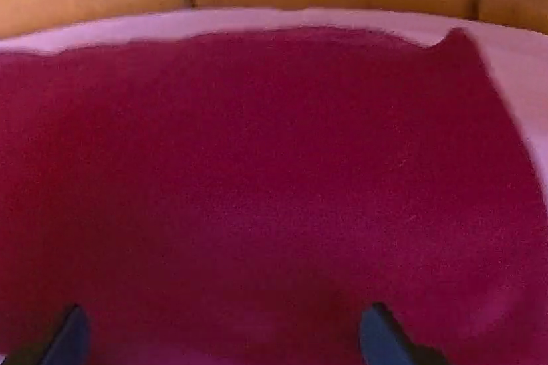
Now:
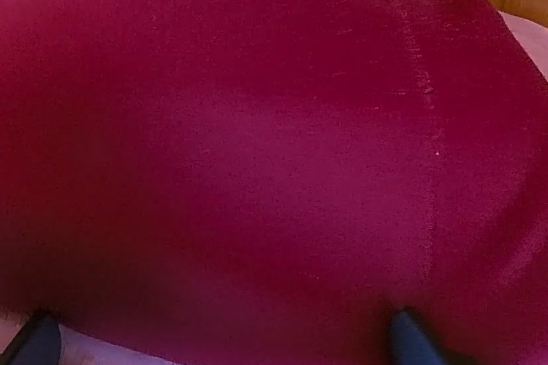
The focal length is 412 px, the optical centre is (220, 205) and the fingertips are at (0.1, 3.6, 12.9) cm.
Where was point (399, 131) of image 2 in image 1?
[377, 213]
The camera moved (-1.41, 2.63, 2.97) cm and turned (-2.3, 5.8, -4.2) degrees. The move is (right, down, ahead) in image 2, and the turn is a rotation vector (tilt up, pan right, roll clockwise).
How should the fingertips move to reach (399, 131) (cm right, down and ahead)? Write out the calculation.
In image 1: (377, 213)
Lens distortion: too large to triangulate
Estimated depth ≈ 14.0 cm
Right of the camera ≈ 6.6 cm
Down from the camera ≈ -2.7 cm
Offset = (right, down, depth) - fingertips = (6.6, -2.7, 14.0) - (0.1, 3.6, 12.9) = (6.5, -6.3, 1.1) cm
Between the fingers? no
